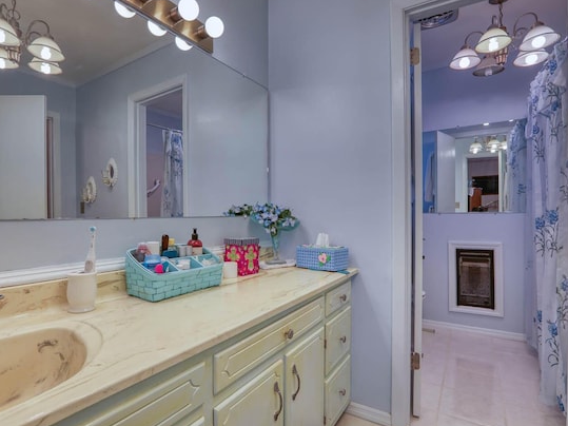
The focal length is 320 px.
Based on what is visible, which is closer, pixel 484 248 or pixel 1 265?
pixel 1 265

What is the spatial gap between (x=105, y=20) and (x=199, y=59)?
1.58ft

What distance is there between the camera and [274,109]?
208 centimetres

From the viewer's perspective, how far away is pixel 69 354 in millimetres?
806

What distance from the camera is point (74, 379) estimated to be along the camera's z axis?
1.90 feet

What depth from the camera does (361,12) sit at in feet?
5.90

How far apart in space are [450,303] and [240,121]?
2.62 metres

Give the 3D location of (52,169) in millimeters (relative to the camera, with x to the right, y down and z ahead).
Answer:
(-793, -149, 1065)

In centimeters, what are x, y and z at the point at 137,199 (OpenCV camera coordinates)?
(-62, -6, 133)

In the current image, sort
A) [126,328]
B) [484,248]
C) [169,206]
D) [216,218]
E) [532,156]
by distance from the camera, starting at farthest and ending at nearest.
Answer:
[484,248] → [532,156] → [216,218] → [169,206] → [126,328]

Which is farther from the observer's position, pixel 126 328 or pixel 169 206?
pixel 169 206

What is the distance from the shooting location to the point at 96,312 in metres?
0.97

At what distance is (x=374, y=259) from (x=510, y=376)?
4.83ft

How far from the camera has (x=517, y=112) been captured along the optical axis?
2.91 m

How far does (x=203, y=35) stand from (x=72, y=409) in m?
1.62

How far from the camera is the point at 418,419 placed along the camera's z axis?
178cm

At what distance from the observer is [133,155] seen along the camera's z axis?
4.32ft

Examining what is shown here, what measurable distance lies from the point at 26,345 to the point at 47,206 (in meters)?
0.46

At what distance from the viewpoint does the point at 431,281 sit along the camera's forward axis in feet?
10.5

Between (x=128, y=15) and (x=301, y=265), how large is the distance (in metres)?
1.41

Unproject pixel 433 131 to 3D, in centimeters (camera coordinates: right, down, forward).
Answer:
(149, -81, 329)

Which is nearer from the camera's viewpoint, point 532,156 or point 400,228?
point 400,228

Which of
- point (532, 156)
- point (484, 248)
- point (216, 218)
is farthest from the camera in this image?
point (484, 248)
